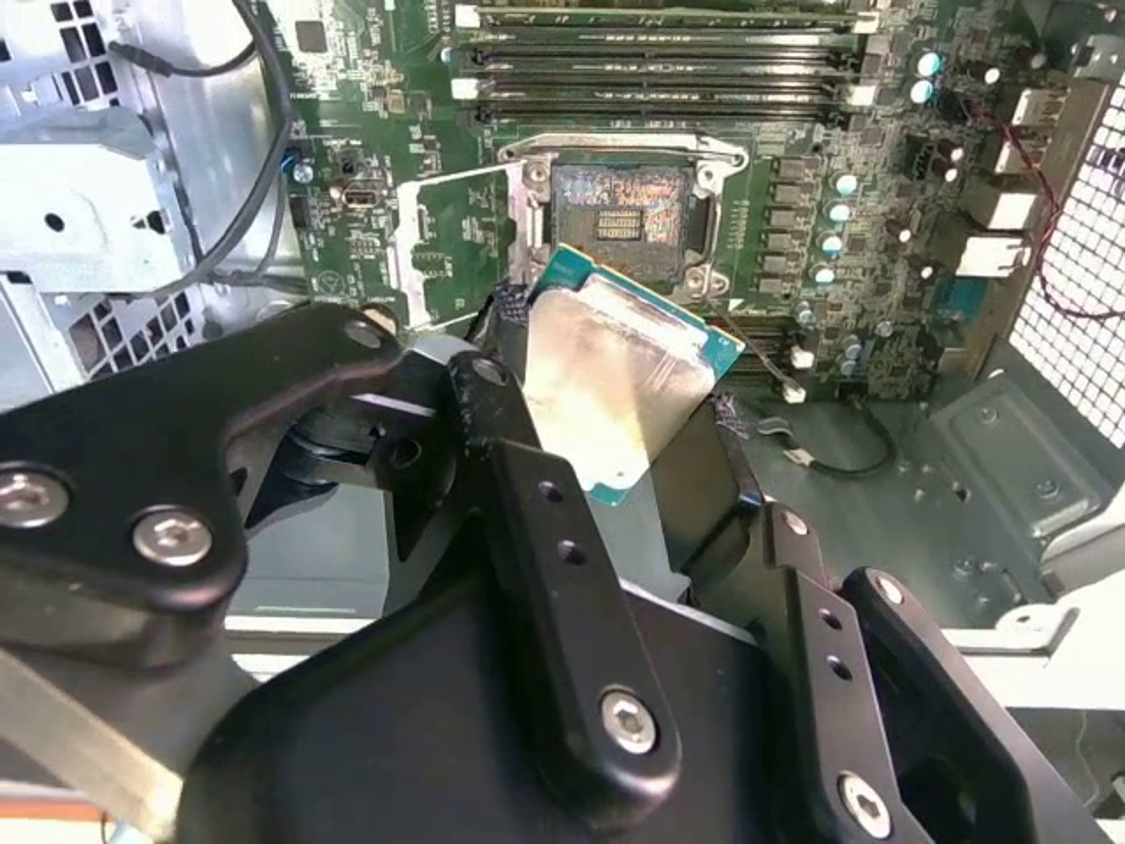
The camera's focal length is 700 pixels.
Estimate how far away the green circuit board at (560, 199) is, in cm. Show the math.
True size ≈ 28.2 cm
Edges: (292, 199), (957, 199)
Size in pixels = 957 − 292 = 665 px
Distance from the camera = focal length × true size ÷ size in pixels = 700 × 28.2 ÷ 665 = 29.7 cm
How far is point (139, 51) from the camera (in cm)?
27.0
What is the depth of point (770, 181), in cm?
29.0
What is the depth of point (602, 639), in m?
0.069
